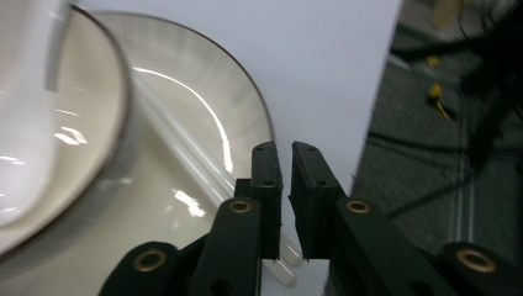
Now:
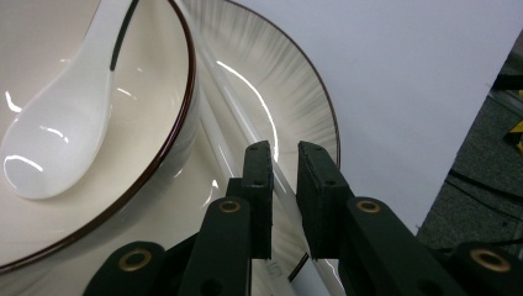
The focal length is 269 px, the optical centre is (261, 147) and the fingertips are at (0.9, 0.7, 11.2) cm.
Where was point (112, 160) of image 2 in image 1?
[71, 177]
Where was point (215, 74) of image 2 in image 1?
[153, 86]
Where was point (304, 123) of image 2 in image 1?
[239, 112]
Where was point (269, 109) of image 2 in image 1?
[209, 104]
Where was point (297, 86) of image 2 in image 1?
[226, 80]
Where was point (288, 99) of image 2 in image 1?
[220, 93]
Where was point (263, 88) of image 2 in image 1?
[198, 87]
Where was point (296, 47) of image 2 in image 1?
[217, 46]
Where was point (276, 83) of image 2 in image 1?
[208, 80]
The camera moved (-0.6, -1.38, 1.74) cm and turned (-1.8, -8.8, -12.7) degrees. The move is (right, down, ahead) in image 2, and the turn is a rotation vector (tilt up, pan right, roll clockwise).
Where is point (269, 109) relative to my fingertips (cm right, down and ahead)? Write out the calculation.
Same point in image 1: (209, 104)
Lens distortion: small
Corrected for the turn = (209, 104) rotated by (1.8, 8.8, 12.7) degrees = (262, 90)
Disparity in y = 90 - 109 = -19 px
Pixels from centre = 90 - 147 = -57 px
Depth = (focal length · move down - pixels from centre · move ahead) / disparity = (269 · (-1.38) - (-57) · 1.74) / (-19) = (-371.22 - (-99.18)) / (-19) = -272.04 / (-19) = 14.3 cm
Right of the camera = (x - centre x) · depth / focal length = (269 - 261) · 14.3 / 269 = 0.4 cm
Down from the camera = (y - centre y) · depth / focal length = (109 - 147) · 14.3 / 269 = -2.0 cm
From the fingertips = (right, down, depth) - fingertips = (0.4, -2.0, 14.3) - (0.9, 0.7, 11.2) = (-0.5, -2.7, 3.1) cm
Would the fingertips close on that exact spot? no
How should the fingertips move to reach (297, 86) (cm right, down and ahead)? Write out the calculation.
Same point in image 1: (226, 80)
Lens distortion: small
Corrected for the turn = (226, 80) rotated by (1.8, 8.8, 12.7) degrees = (284, 70)
Disparity in y = 70 - 86 = -16 px
Pixels from centre = 70 - 147 = -77 px
Depth = (focal length · move down - pixels from centre · move ahead) / disparity = (269 · (-1.38) - (-77) · 1.74) / (-16) = (-371.22 - (-133.98)) / (-16) = -237.24 / (-16) = 14.8 cm
Right of the camera = (x - centre x) · depth / focal length = (297 - 261) · 14.8 / 269 = 2.0 cm
Down from the camera = (y - centre y) · depth / focal length = (86 - 147) · 14.8 / 269 = -3.4 cm
From the fingertips = (right, down, depth) - fingertips = (2.0, -3.4, 14.8) - (0.9, 0.7, 11.2) = (1.1, -4.1, 3.6) cm
Would the fingertips close on that exact spot? no
